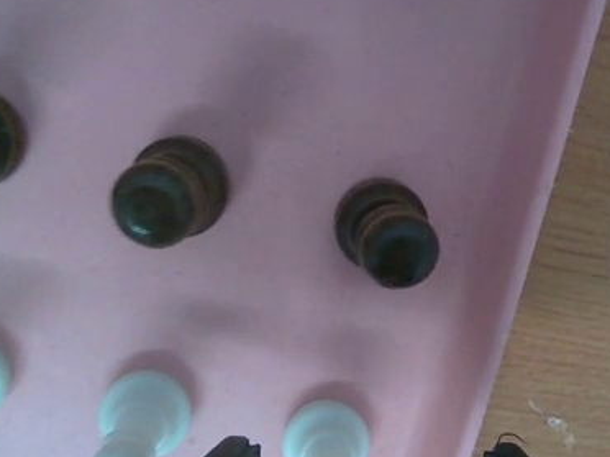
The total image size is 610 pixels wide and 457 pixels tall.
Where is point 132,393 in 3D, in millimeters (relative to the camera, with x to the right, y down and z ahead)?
(-29, 28, 112)

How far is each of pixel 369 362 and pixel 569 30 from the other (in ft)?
0.22

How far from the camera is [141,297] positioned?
11.4 centimetres

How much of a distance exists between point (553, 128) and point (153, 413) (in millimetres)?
80

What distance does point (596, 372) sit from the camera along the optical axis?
4.73 inches

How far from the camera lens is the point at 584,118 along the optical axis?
11.1 centimetres

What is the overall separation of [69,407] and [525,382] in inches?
3.32

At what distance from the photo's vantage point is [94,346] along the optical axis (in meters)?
0.12

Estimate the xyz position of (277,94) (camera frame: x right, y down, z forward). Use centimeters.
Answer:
(-0.4, -2.2, 10.8)

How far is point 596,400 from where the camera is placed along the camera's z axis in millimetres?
121

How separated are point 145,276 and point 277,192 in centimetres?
2.7

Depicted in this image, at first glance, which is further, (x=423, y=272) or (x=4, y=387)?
(x=4, y=387)

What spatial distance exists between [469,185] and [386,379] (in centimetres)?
3.8

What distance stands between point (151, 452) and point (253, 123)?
0.180 ft

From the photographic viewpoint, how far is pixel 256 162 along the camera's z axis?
110 millimetres

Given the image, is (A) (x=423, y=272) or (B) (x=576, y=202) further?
(B) (x=576, y=202)

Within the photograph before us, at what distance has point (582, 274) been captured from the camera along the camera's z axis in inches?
4.59

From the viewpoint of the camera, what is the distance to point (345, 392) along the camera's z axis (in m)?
0.12

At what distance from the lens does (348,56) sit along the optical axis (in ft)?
0.35

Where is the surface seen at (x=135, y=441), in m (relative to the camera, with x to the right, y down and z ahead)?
(-0.026, 0.033, 0.101)
